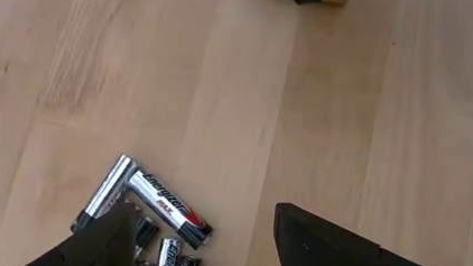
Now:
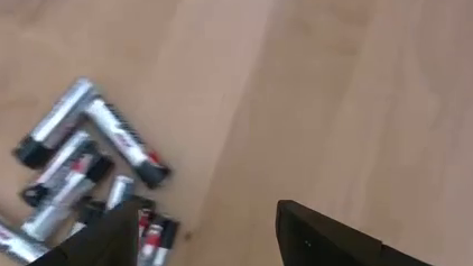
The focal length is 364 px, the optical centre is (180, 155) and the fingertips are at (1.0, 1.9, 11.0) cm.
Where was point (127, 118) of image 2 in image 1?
[166, 185]
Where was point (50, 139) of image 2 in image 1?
[101, 213]
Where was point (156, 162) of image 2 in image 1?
[197, 222]
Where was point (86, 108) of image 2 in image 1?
[130, 181]
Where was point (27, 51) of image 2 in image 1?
[75, 138]
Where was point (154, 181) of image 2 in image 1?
[197, 240]
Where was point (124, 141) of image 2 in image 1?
[166, 207]
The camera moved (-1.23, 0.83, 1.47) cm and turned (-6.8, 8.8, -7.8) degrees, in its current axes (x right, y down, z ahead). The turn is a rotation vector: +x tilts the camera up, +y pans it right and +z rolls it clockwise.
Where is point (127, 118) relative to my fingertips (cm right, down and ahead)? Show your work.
In image 1: (166, 185)
Lens distortion: small
With the camera's turn undone = (166, 185) rotated by (6.8, -8.8, 7.8) degrees = (108, 136)
Parallax in x = 108 − 127 = -19 px
Pixels from centre = 108 − 180 = -72 px
Depth = (focal length × move right − pixels from centre × move ahead) ÷ parallax = (364 × (-1.23) − (-72) × 1.47) ÷ (-19) = (-447.72 − (-105.84)) ÷ (-19) = -341.88 ÷ (-19) = 18.0 cm
Right of the camera = (x − centre x) × depth ÷ focal length = (127 − 180) × 18.0 ÷ 364 = -2.6 cm
Down from the camera = (y − centre y) × depth ÷ focal length = (118 − 155) × 18.0 ÷ 364 = -1.8 cm
From the fingertips = (right, down, depth) − fingertips = (-2.6, -1.8, 18.0) − (1.0, 1.9, 11.0) = (-3.6, -3.7, 7.0) cm
Between the fingers? no
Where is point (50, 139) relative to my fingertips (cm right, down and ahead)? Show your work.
In image 1: (101, 213)
Lens distortion: small
With the camera's turn undone = (101, 213) rotated by (6.8, -8.8, 7.8) degrees = (37, 156)
Parallax in y = 156 − 139 = 17 px
Pixels from centre = 156 − 155 = 1 px
Depth = (focal length × move down − pixels from centre × move ahead) ÷ parallax = (364 × 0.83 − 1 × 1.47) ÷ 17 = (302.12 − 1.47) ÷ 17 = 300.65 ÷ 17 = 17.7 cm
Right of the camera = (x − centre x) × depth ÷ focal length = (50 − 180) × 17.7 ÷ 364 = -6.3 cm
Down from the camera = (y − centre y) × depth ÷ focal length = (139 − 155) × 17.7 ÷ 364 = -0.8 cm
From the fingertips = (right, down, depth) − fingertips = (-6.3, -0.8, 17.7) − (1.0, 1.9, 11.0) = (-7.3, -2.7, 6.7) cm
Between the fingers? no
